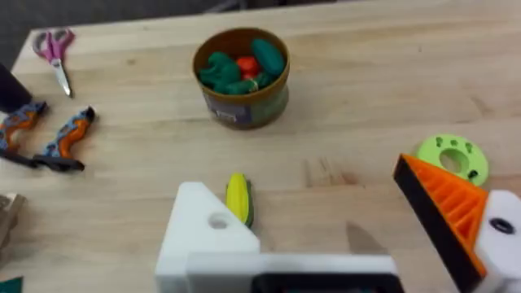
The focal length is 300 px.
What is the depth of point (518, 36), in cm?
53.1
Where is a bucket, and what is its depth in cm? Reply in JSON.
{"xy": [247, 111], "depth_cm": 42.1}
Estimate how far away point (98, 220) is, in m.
0.43
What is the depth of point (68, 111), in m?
0.53
